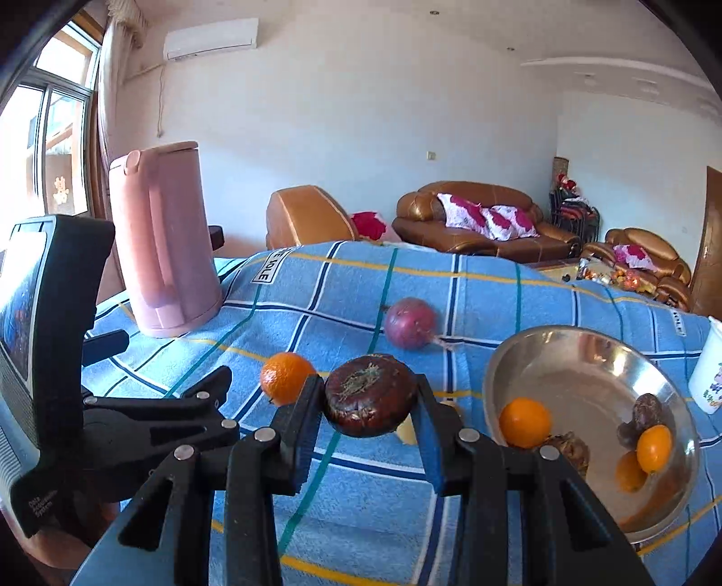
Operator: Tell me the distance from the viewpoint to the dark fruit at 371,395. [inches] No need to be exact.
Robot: 4
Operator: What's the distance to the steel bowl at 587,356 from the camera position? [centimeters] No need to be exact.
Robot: 22
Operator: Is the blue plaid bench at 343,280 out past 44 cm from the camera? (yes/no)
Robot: No.
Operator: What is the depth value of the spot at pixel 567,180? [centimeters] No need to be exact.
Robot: 283
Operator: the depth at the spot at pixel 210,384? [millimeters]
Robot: 136
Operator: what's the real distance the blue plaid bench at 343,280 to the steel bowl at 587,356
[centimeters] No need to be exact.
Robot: 30
